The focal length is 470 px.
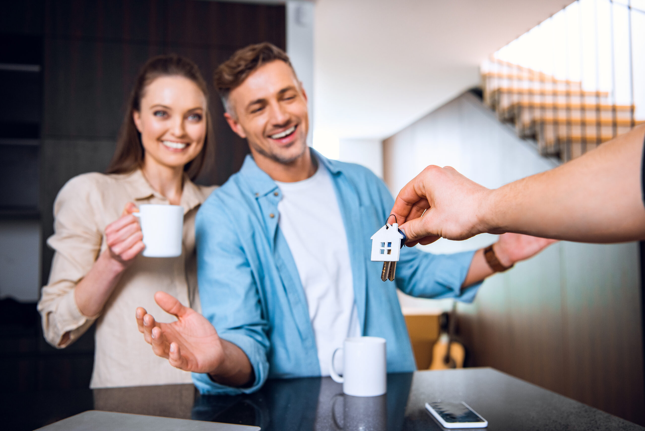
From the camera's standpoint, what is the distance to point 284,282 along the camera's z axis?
4.03 feet

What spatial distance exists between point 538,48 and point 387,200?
3232mm

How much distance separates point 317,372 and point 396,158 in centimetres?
594

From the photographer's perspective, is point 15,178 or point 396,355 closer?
point 396,355

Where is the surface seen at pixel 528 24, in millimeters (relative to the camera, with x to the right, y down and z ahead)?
(1427, -1326, 3229)

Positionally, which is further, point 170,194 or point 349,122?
point 349,122

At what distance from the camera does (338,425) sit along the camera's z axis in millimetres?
744

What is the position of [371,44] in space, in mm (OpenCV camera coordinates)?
(376, -1301, 3551)

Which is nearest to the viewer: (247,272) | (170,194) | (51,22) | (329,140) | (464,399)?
(464,399)

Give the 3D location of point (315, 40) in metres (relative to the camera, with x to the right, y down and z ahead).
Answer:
(-0.05, -1.31, 3.48)

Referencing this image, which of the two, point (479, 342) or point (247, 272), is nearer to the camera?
point (247, 272)

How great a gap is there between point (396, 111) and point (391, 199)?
4424 millimetres

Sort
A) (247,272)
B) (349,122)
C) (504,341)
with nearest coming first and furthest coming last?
(247,272) → (504,341) → (349,122)

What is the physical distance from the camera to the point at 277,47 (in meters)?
2.51

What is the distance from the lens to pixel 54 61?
7.38 ft

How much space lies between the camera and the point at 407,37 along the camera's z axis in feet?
11.2

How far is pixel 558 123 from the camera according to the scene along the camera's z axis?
11.5 feet

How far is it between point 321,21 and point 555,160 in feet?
6.54

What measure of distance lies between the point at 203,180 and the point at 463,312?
3.84 metres

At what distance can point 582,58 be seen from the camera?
11.6 ft

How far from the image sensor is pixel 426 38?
3.46 metres

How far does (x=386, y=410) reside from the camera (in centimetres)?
82

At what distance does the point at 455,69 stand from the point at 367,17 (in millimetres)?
1429
